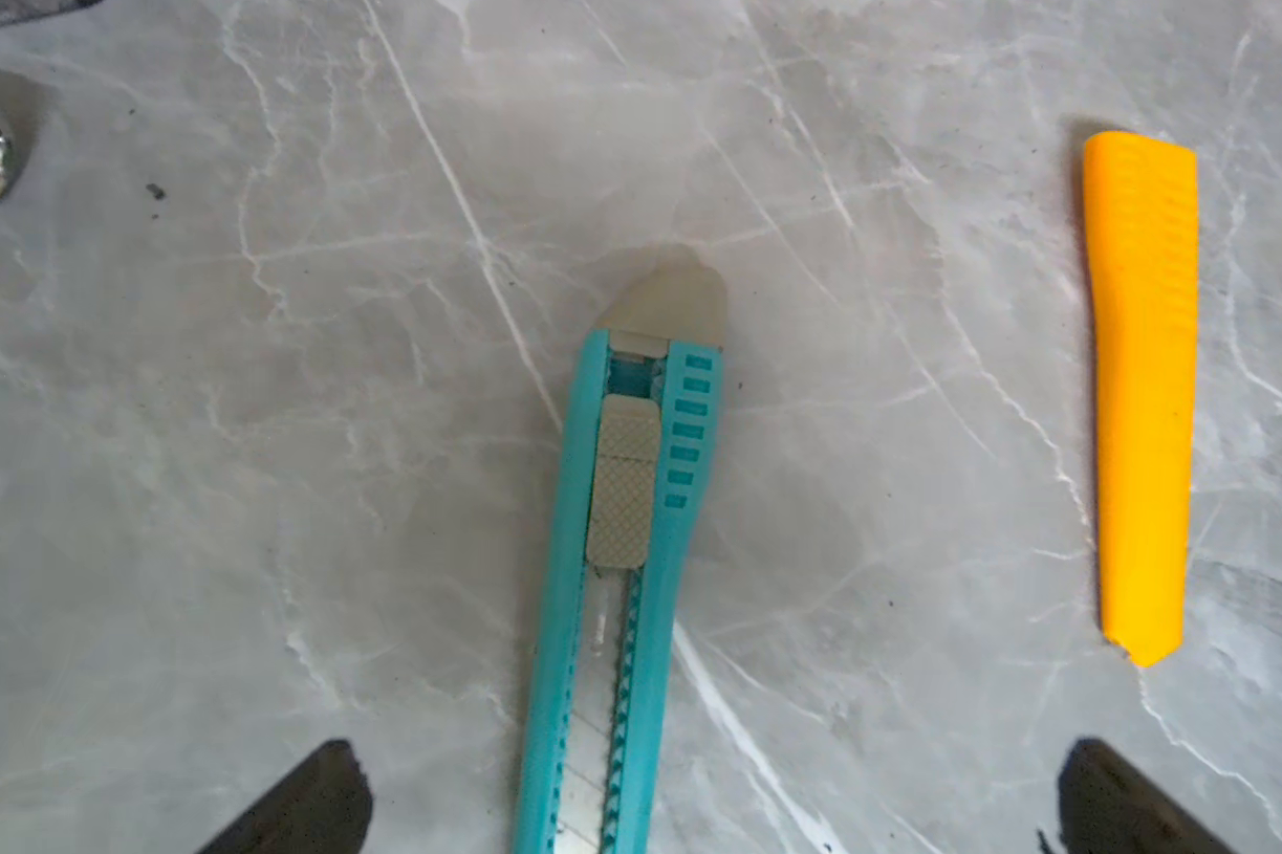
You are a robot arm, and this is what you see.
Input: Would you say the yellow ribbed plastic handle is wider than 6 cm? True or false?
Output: False.
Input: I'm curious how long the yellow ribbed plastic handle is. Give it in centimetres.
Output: 14.0
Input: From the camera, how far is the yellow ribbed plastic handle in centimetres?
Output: 20.5
